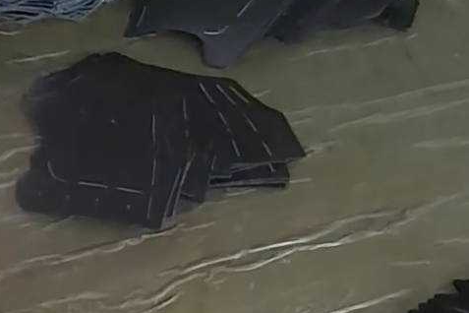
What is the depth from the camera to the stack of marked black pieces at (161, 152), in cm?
38.4
